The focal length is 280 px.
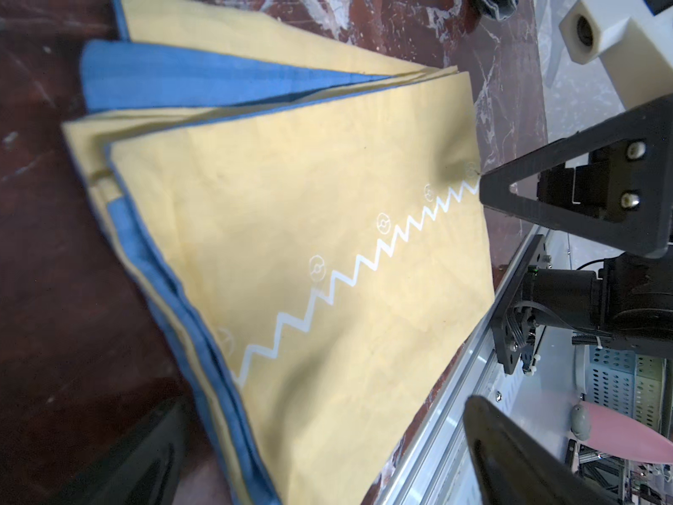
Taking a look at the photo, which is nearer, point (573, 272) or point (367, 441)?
point (367, 441)

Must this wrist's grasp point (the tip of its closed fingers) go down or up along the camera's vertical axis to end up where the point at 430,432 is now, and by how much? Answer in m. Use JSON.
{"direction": "down", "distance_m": 0.076}

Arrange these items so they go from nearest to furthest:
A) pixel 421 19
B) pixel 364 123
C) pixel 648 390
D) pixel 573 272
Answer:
pixel 364 123 → pixel 421 19 → pixel 573 272 → pixel 648 390

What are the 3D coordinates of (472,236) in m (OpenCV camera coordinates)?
(0.107, -0.012, 0.229)

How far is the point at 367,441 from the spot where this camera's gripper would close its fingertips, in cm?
6.9

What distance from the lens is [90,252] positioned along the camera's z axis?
0.079 m

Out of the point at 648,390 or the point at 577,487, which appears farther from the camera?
the point at 648,390

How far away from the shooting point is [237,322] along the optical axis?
97 mm

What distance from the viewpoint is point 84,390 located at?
7.8cm

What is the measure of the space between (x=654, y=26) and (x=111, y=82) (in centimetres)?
26.3

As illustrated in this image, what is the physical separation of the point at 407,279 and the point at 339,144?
8.5 centimetres

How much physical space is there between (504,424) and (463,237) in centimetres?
15.8

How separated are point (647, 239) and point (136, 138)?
221 millimetres

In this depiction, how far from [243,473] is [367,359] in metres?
0.073

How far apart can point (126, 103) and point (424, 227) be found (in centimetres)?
15.9

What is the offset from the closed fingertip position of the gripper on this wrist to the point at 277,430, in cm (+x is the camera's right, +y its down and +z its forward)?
(-1.8, 1.3, 1.1)

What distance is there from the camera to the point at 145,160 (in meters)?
0.074

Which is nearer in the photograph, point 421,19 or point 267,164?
point 267,164

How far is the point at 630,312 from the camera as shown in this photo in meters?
0.280

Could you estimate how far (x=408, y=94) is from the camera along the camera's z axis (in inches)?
6.60

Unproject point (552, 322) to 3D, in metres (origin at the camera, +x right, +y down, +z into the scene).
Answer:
(0.248, 0.075, 0.339)

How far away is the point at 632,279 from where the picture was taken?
0.949ft

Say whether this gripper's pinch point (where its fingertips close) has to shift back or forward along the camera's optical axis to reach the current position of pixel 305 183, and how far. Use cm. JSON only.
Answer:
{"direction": "forward", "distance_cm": 2.3}

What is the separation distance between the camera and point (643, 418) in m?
0.642

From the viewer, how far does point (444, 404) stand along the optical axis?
230 millimetres

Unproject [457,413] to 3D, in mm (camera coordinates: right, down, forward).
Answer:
(102, 128, 245)

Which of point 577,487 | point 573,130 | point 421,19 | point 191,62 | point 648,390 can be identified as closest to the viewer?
point 577,487
